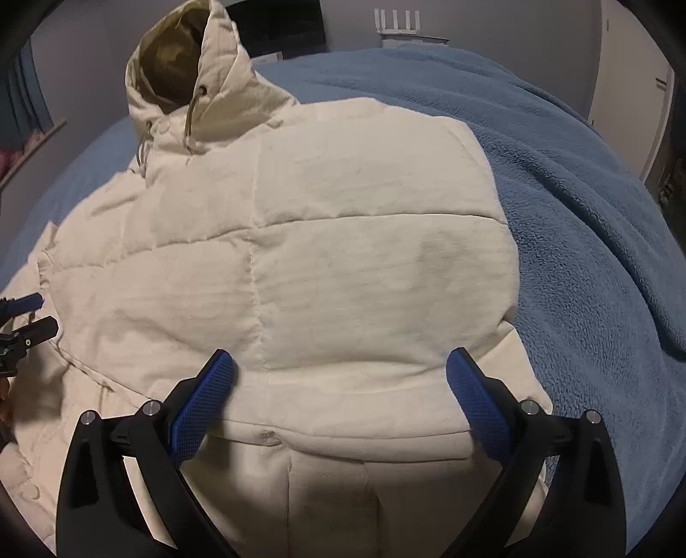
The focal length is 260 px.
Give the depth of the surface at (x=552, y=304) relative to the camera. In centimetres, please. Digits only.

12.0

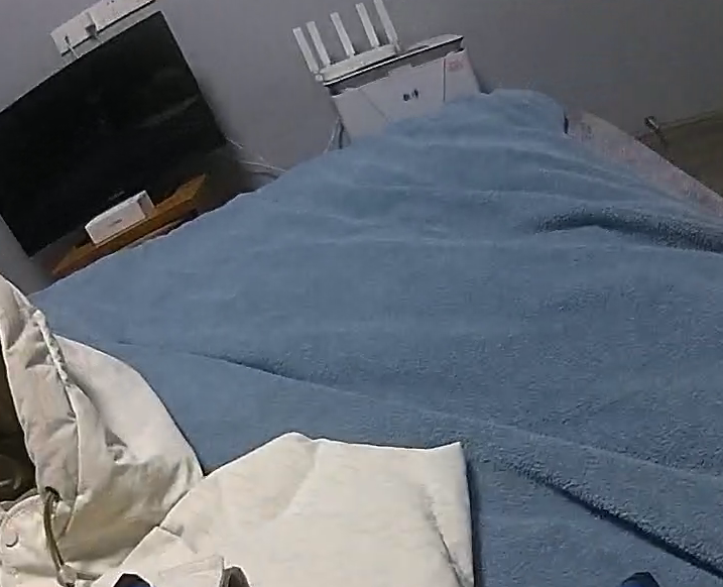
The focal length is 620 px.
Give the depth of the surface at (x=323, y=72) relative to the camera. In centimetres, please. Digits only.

163.4

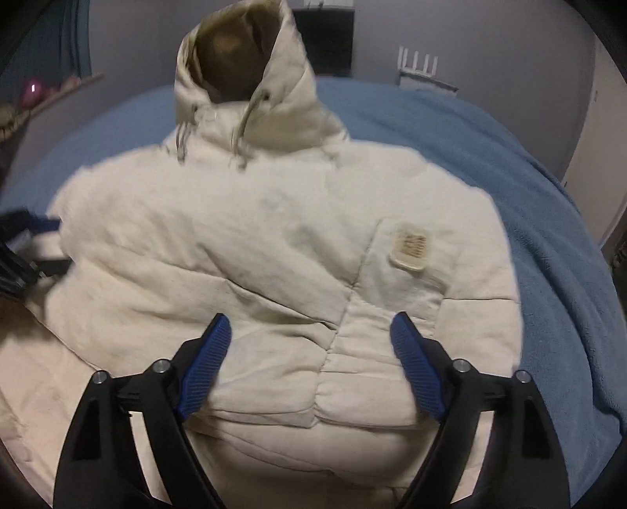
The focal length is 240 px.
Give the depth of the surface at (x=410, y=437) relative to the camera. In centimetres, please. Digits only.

7.9

